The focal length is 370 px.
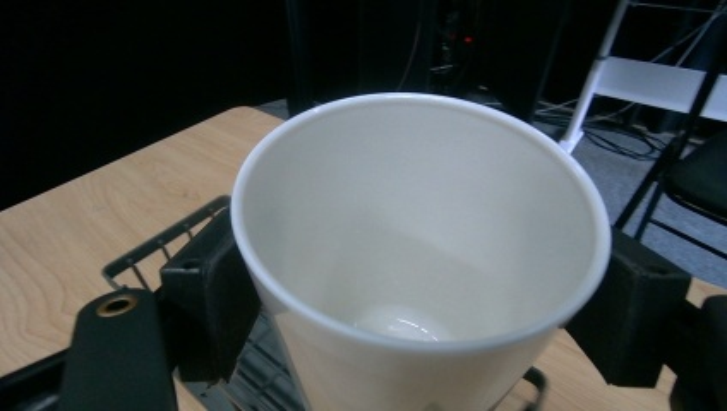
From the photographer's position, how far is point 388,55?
133.9cm

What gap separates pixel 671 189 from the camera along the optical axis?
76.2 cm

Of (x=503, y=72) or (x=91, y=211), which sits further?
(x=503, y=72)

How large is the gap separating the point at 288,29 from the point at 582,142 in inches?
53.40

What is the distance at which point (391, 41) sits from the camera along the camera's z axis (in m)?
1.311

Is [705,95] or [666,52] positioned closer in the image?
[705,95]

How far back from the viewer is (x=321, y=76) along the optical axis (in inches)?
60.66

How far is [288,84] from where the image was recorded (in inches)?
58.88

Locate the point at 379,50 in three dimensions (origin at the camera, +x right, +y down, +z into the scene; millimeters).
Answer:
(59, -542, 1302)

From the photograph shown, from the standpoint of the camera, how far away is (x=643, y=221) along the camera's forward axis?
1.085 meters

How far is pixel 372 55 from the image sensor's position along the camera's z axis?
51.12 inches

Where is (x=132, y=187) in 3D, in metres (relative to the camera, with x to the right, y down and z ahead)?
(-0.280, -0.021, 0.452)

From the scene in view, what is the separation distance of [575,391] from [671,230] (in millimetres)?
1261

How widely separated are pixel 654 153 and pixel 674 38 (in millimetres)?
463

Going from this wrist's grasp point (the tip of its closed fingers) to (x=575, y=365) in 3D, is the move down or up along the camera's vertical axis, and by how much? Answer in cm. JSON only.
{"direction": "down", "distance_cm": 11.3}

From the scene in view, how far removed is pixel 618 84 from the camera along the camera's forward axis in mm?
1450

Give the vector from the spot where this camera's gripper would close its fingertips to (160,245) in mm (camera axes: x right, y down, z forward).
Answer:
(-140, 20, 127)

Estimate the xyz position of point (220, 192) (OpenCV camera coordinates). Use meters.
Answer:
(-0.170, -0.015, 0.443)

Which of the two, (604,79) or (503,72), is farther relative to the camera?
(503,72)

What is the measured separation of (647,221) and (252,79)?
139.4cm

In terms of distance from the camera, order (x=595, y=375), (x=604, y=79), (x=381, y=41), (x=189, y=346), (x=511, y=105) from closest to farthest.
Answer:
(x=189, y=346) → (x=595, y=375) → (x=381, y=41) → (x=604, y=79) → (x=511, y=105)

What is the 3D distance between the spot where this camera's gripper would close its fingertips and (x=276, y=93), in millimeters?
1539

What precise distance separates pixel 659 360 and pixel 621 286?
16mm

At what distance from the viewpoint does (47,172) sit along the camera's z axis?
3.103 feet

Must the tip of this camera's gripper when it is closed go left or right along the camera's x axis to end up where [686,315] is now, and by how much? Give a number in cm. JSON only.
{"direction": "right", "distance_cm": 4.9}

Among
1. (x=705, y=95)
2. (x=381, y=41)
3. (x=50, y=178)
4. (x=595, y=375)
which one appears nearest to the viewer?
(x=595, y=375)

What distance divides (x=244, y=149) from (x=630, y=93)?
1.559 metres
